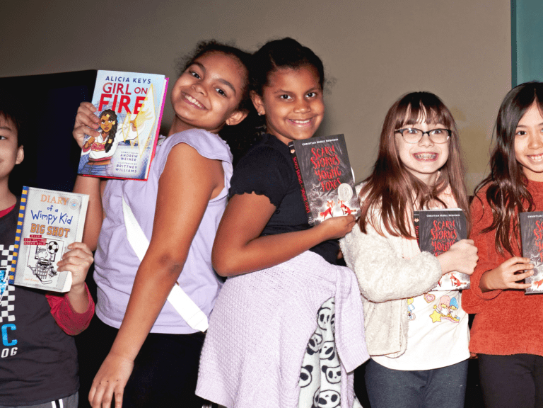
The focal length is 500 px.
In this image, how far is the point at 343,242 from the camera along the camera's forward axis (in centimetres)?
166

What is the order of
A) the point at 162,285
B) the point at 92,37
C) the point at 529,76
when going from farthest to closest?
the point at 92,37, the point at 529,76, the point at 162,285

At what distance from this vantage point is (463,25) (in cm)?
362

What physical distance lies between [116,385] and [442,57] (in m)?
3.36

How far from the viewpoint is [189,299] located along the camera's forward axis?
50.4 inches

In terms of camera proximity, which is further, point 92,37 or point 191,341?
point 92,37

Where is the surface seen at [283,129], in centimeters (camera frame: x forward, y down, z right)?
(151, -23, 3)

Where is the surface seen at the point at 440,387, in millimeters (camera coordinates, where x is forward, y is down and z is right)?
(1621, 588, 545)

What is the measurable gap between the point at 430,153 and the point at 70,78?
446 cm

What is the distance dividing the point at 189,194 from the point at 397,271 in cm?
70

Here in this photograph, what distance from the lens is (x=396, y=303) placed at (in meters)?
1.61

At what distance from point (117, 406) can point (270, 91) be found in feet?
3.15

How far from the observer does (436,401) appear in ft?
5.32

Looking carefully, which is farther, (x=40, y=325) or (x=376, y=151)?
(x=376, y=151)

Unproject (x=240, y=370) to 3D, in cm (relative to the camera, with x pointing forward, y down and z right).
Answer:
(127, 42, -8)

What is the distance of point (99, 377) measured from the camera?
1.17 m

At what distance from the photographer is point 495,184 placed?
188 cm

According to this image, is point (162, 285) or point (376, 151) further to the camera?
point (376, 151)

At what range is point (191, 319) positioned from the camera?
4.16 ft

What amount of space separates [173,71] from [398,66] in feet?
6.87

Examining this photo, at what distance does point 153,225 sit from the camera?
1.21 metres

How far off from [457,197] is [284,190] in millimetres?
766

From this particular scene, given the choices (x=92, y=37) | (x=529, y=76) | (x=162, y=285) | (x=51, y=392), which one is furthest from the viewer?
(x=92, y=37)
